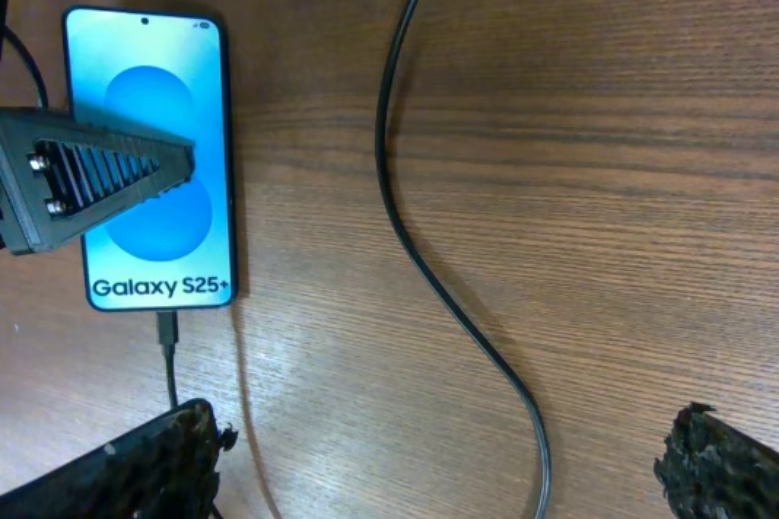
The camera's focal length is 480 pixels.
left or right of the gripper, the phone?
left
Along the viewing direction, how far away is the phone?
24.6 cm
In the eye-in-hand camera, how far vertically is the phone from the gripper's approach line?
up: 6.3 cm
